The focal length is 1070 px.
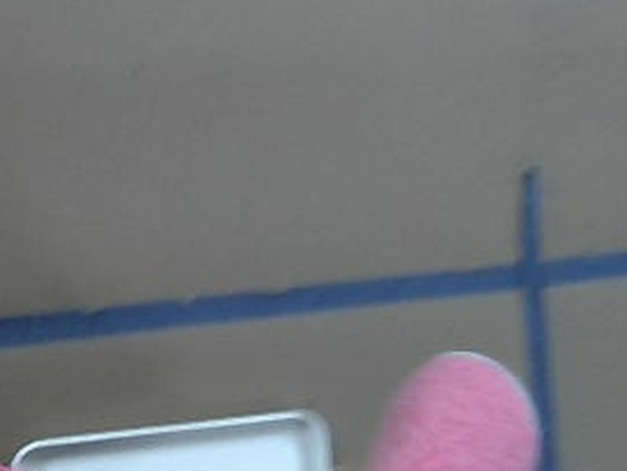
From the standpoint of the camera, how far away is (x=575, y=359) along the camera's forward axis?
41.0cm

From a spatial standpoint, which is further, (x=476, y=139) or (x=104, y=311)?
(x=476, y=139)

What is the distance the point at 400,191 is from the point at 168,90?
0.091 m

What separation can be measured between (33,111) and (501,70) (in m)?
0.173

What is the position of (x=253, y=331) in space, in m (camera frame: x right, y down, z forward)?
(-0.020, 0.033, 0.365)

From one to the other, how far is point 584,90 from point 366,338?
0.130 metres

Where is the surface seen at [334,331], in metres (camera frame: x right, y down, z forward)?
(0.007, 0.034, 0.376)

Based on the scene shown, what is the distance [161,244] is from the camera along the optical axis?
35.5 cm

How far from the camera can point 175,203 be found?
35.8 centimetres

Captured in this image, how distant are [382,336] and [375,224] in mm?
40

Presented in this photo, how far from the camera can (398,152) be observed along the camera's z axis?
15.30 inches

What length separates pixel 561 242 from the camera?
0.411 m

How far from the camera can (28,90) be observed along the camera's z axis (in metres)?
0.342

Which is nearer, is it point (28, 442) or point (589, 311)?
point (28, 442)

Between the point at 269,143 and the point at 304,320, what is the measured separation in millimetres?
62

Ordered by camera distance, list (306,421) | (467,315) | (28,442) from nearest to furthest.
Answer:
(28,442) < (306,421) < (467,315)

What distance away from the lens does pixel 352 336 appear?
0.378 m

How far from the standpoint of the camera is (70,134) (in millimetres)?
346

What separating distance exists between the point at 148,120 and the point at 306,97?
5.7 cm

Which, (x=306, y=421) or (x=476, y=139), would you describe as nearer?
(x=306, y=421)

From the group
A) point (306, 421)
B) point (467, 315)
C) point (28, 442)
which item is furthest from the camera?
point (467, 315)

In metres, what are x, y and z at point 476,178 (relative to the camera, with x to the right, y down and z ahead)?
(0.060, -0.021, 0.400)

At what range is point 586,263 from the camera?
1.361 feet
